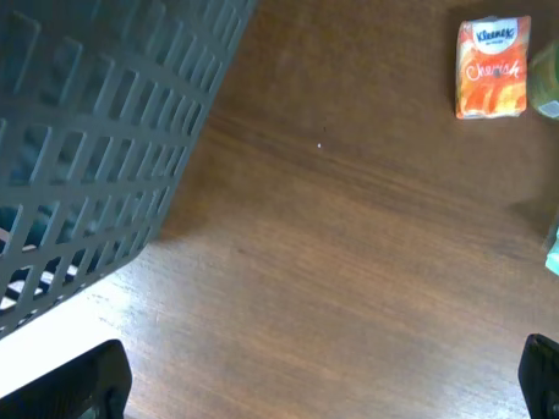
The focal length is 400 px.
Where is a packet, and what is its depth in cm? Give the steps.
Pixel: (493, 38)
Endpoints: (458, 66), (526, 68)
Size in pixels = √((526 − 458)² + (68 − 66)²) = 68 px
True size ≈ 5.3 cm
Distance = focal length × true size / size in pixels = 400 × 5.3 / 68 = 31.2 cm
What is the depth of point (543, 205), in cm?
34.7
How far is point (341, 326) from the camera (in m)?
0.37
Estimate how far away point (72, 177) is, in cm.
18.7
